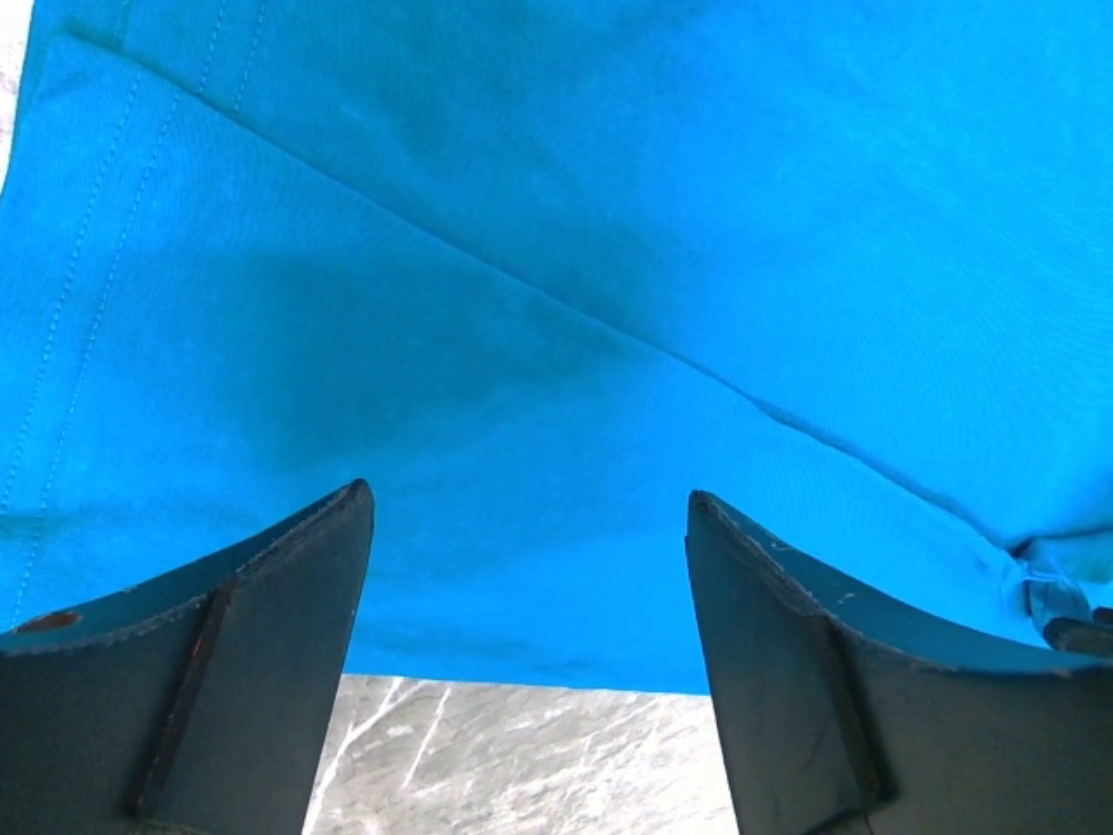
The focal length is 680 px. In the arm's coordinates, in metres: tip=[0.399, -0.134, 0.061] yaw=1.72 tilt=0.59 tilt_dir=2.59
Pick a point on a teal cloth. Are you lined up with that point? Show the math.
Teal cloth: at (546, 268)
Going straight down, the gripper lands at: (466, 417)
Error right in the image ≈ 0.023 m
Error up in the image ≈ 0.040 m
Image right, in the arm's axes = (cos(yaw), sin(yaw)) = (cos(1.72), sin(1.72)) = (-0.149, 0.989)
Image up, in the arm's axes = (-sin(yaw), cos(yaw)) = (-0.989, -0.149)
Move = error right × image right + error up × image up = 0.023 × (-0.149, 0.989) + 0.040 × (-0.989, -0.149) = (-0.043, 0.017) m
Target = tip + move = (0.399, -0.134) + (-0.043, 0.017) = (0.356, -0.117) m
Distance to move = √((-0.043)² + 0.017²) = 0.046 m
Lined up (within 0.02 m)? 0.046 ≥ 0.02, so no
